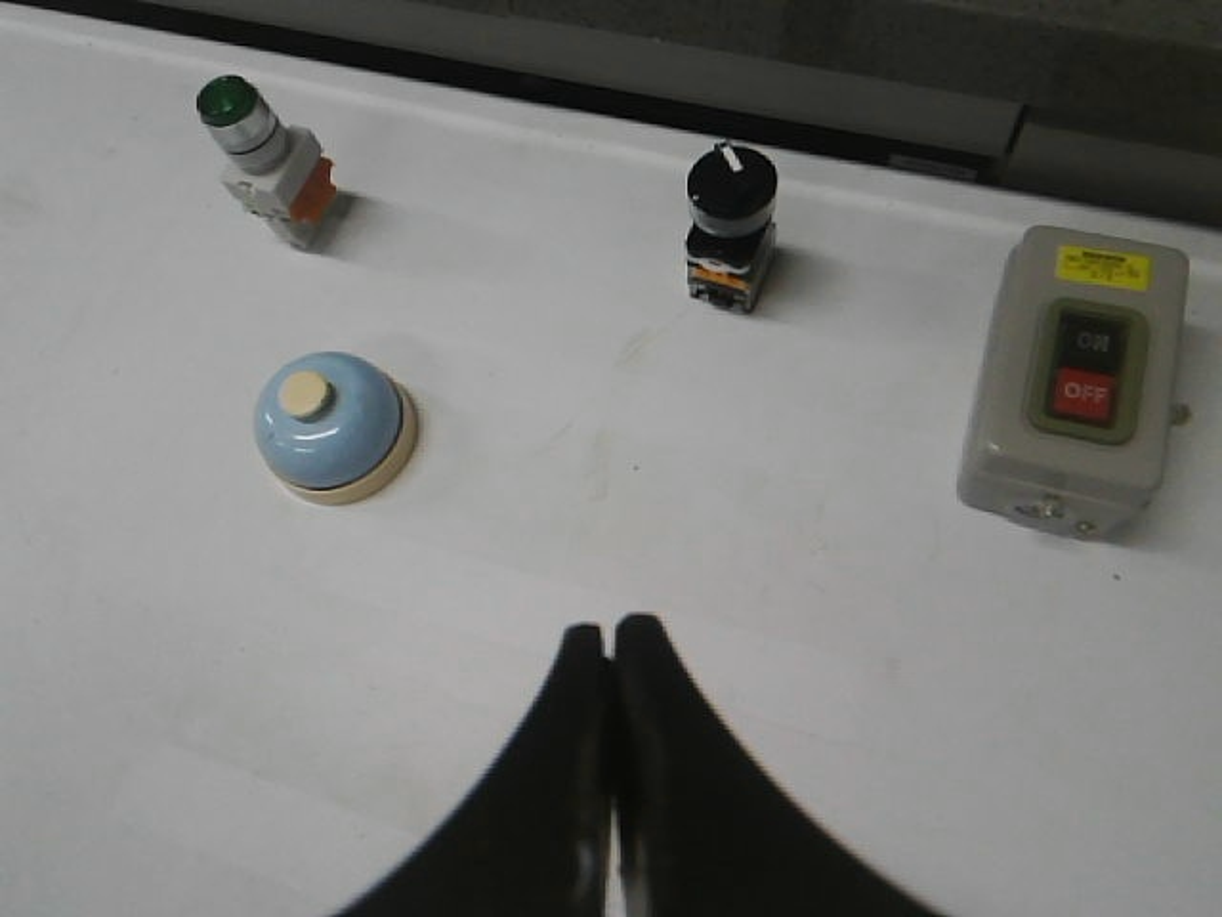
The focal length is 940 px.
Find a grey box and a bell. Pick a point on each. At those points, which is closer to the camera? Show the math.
Grey box: at (1072, 379), depth ≈ 32.2 cm
Bell: at (335, 423), depth ≈ 36.9 cm
Compare the depths: 32.2 < 36.9
Closer: grey box
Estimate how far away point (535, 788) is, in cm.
7.6
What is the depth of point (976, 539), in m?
0.355
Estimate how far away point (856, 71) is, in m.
0.382
